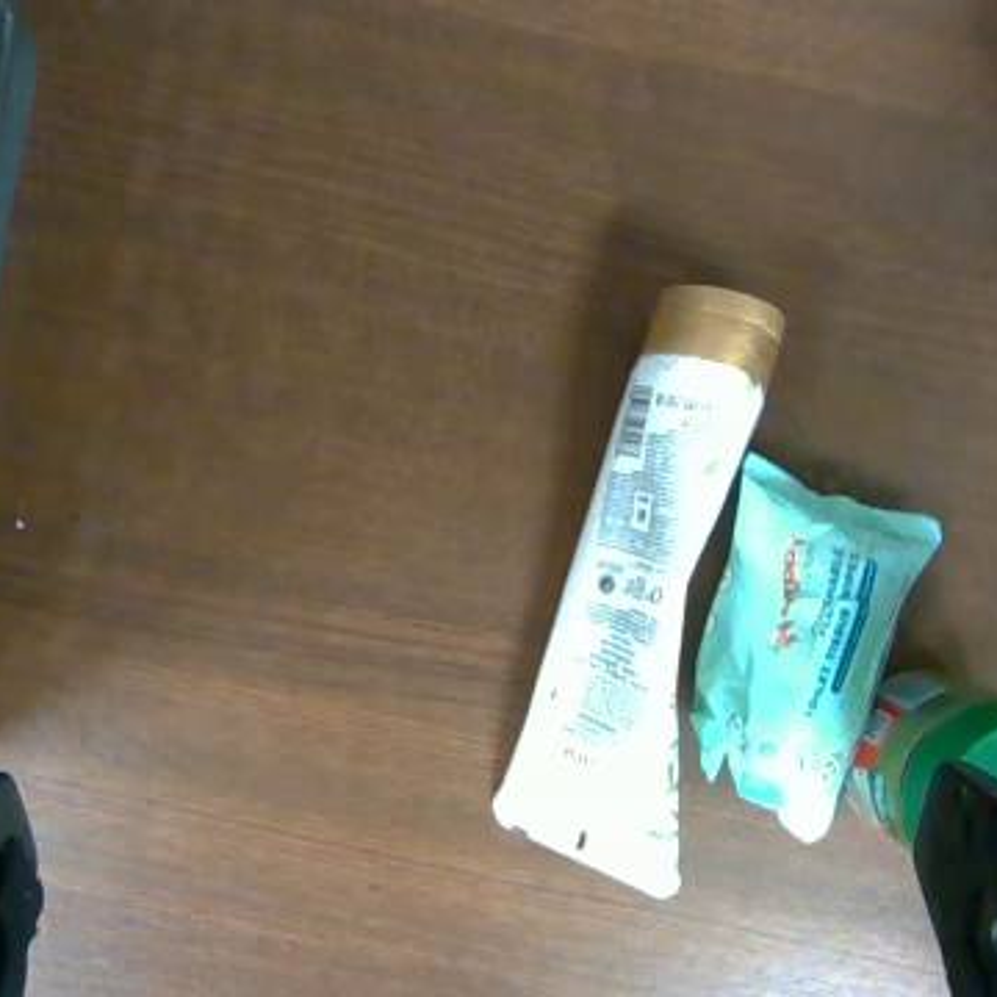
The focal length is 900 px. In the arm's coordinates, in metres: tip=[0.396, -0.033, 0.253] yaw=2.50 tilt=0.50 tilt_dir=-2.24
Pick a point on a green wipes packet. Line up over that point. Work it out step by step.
Green wipes packet: pixel (832, 555)
Where the gripper would land: (470, 613)
Error right in the picture ≈ 0.129 m
Error up in the picture ≈ 0.025 m
Picture right, in the arm's axes = (cos(yaw), sin(yaw)) = (cos(2.50), sin(2.50)) = (-0.801, 0.598)
Picture up, in the arm's axes = (-sin(yaw), cos(yaw)) = (-0.598, -0.801)
Move = error right × picture right + error up × picture up = 0.129 × (-0.801, 0.598) + 0.025 × (-0.598, -0.801) = (-0.118, 0.057) m
Goal = tip + move = (0.396, -0.033) + (-0.118, 0.057) = (0.278, 0.024) m
Length of the move = √((-0.118)² + 0.057²) = 0.131 m
Lined up before moving (within 0.02 m)? 0.131 ≥ 0.02, so no
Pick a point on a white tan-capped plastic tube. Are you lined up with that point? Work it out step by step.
White tan-capped plastic tube: pixel (585, 798)
Where the gripper would land: (470, 613)
Error right in the picture ≈ 0.042 m
Error up in the picture ≈ -0.065 m
Picture right, in the arm's axes = (cos(yaw), sin(yaw)) = (cos(2.50), sin(2.50)) = (-0.801, 0.598)
Picture up, in the arm's axes = (-sin(yaw), cos(yaw)) = (-0.598, -0.801)
Move = error right × picture right + error up × picture up = 0.042 × (-0.801, 0.598) + (-0.065) × (-0.598, -0.801) = (0.005, 0.077) m
Goal = tip + move = (0.396, -0.033) + (0.005, 0.077) = (0.401, 0.044) m
Length of the move = √(0.005² + 0.077²) = 0.077 m
Lined up (within 0.02 m)? 0.077 ≥ 0.02, so no
